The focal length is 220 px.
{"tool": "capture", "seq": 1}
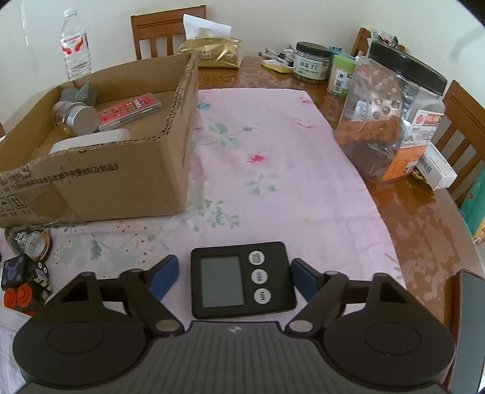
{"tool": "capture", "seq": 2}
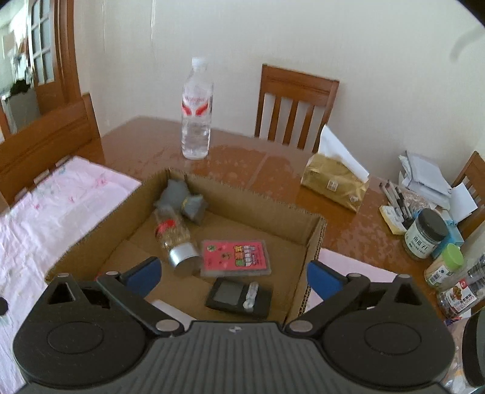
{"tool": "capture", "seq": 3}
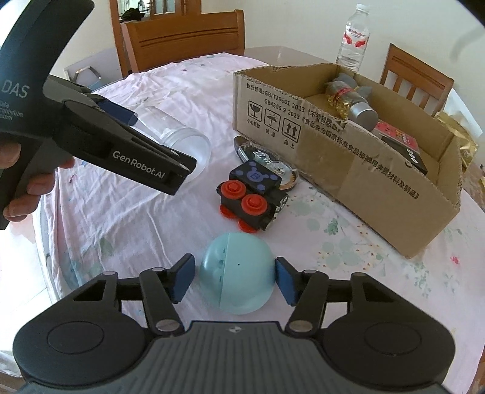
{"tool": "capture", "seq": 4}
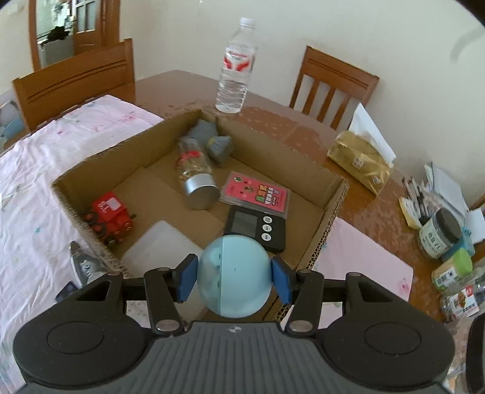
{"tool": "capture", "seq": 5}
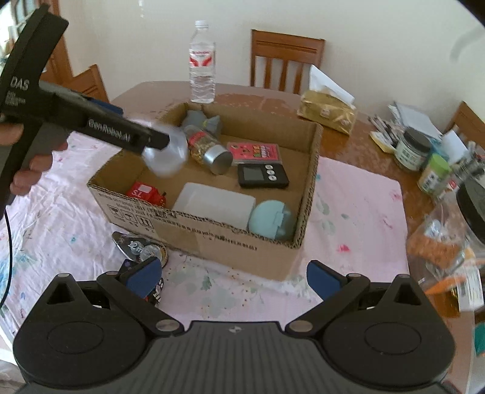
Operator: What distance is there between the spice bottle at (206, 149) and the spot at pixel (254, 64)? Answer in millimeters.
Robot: 1006
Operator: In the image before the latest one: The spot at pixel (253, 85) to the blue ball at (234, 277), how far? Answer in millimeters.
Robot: 1329
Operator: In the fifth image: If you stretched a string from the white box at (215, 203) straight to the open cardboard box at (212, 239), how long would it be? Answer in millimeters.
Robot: 46
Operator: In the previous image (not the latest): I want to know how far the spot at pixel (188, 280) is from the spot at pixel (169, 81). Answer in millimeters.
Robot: 642
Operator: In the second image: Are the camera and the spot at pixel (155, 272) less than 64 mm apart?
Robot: no
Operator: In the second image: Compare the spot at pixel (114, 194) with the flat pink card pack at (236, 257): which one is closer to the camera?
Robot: flat pink card pack at (236, 257)
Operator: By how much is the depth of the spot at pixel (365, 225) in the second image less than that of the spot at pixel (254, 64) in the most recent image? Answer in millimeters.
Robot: 654
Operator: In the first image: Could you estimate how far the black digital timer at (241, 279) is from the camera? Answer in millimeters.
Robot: 143
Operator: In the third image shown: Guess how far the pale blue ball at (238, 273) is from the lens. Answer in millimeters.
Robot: 121
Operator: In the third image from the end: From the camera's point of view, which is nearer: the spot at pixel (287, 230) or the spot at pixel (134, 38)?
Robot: spot at pixel (287, 230)
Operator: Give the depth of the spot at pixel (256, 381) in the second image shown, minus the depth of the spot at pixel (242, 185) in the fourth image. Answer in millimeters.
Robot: -257
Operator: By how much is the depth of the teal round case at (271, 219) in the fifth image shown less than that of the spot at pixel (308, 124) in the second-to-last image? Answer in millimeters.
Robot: 262
